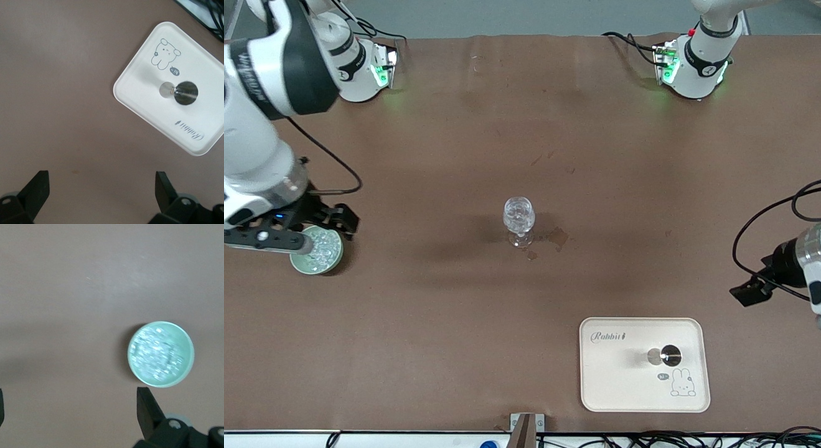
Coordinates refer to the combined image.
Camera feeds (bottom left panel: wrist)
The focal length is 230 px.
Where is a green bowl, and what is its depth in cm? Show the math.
Location: (188, 343)
Endpoints: (137, 330), (184, 378)
Size in the image = √((184 − 137)² + (378 − 330)²) = 67 px
Real size ≈ 13.5 cm
Distance from the camera = focal length × real size / size in the image = 230 × 13.5 / 67 = 46.3 cm
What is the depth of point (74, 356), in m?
0.51
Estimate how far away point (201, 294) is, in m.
0.52
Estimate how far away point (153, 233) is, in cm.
50.6
